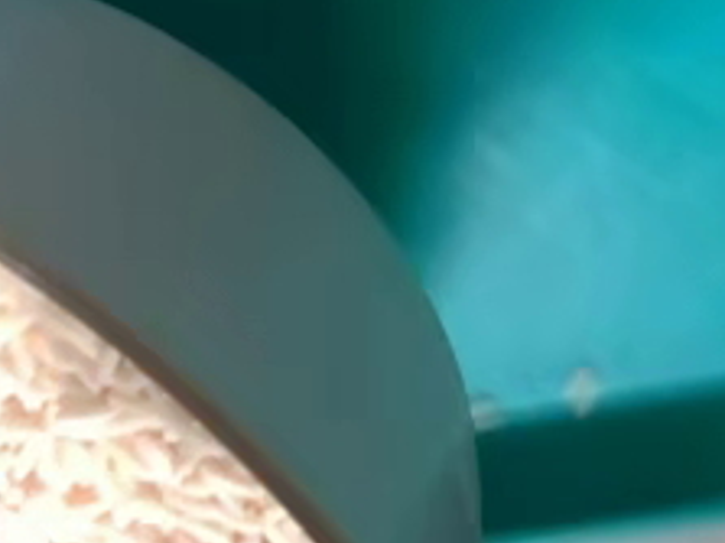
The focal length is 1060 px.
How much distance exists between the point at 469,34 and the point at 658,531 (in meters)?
0.074

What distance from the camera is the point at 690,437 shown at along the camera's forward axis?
0.149 m

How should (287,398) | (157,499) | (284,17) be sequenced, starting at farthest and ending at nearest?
(284,17), (157,499), (287,398)

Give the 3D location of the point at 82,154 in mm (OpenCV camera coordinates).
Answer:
(-18, -8, 71)

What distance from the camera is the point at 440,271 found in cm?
14.4

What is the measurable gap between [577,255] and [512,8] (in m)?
0.036

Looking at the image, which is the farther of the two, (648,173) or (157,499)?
(648,173)

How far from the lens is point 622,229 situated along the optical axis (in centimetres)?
13.9

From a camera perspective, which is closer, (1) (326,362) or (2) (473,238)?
(1) (326,362)

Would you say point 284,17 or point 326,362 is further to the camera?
point 284,17

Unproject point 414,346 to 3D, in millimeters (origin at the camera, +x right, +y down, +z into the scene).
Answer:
(5, 7, 94)

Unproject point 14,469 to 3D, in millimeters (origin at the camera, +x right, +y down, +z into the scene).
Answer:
(-34, 19, 109)

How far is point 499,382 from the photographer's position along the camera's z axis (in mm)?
153

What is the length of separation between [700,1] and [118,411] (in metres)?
0.080

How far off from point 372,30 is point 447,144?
0.058ft

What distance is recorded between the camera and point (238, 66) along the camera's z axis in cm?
13.2

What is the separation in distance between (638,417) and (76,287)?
0.109 meters

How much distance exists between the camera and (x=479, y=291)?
5.74 inches

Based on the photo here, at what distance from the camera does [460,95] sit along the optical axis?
13.1 cm

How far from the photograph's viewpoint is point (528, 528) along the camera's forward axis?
0.491ft

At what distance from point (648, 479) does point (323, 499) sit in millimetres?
94

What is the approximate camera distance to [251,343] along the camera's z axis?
7.0cm

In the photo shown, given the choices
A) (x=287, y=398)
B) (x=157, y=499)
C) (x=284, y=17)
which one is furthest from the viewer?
(x=284, y=17)
